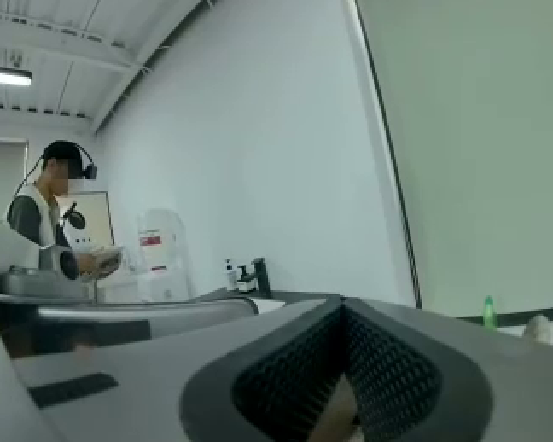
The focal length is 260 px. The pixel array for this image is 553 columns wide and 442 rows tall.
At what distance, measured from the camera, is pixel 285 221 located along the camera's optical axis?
125.7cm

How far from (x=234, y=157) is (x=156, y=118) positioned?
49.22 inches

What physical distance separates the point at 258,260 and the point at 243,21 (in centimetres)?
142.0

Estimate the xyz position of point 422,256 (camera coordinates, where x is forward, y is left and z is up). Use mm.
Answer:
(1009, -624, -176)

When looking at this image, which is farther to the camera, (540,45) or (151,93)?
(151,93)

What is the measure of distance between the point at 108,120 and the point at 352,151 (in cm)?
386.2

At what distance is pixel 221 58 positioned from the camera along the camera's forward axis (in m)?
1.506

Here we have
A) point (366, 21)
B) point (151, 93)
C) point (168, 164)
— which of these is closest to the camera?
point (366, 21)

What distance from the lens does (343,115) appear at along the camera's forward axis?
3.195ft

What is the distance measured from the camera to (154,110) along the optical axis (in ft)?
7.300

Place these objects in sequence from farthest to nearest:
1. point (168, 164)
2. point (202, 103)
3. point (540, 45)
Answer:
point (168, 164) → point (202, 103) → point (540, 45)

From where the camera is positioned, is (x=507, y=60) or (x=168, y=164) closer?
(x=507, y=60)

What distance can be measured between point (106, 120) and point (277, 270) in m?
3.724

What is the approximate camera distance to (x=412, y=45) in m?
0.876

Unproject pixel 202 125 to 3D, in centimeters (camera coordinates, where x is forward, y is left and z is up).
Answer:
(167.8, 51.7, 62.1)

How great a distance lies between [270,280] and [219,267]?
45.2 cm

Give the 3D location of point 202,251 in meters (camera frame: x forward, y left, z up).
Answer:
(1.818, 0.509, -0.213)

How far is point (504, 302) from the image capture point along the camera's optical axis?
785mm

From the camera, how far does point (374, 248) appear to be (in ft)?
3.155

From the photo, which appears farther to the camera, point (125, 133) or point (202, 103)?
point (125, 133)

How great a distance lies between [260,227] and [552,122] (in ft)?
4.648

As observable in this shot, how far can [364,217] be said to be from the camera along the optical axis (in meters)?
0.974

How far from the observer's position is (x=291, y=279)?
4.221 feet
